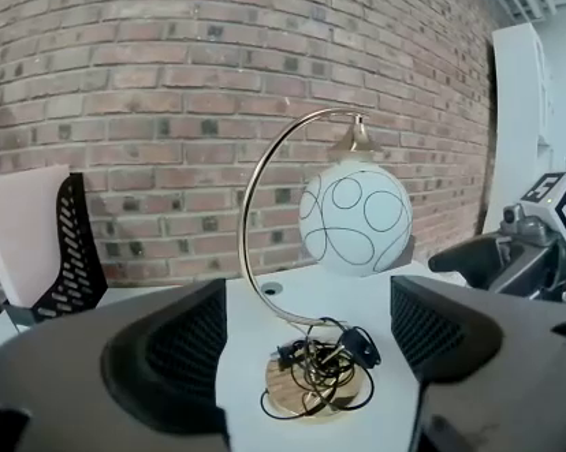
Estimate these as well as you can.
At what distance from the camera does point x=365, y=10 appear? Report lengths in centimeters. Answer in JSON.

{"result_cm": 39.2}

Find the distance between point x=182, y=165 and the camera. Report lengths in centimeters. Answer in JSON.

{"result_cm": 44.8}

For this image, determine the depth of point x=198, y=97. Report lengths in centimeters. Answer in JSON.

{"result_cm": 39.9}

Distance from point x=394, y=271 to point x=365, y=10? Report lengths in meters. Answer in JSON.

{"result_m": 0.844}

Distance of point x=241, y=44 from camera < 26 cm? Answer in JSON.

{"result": false}

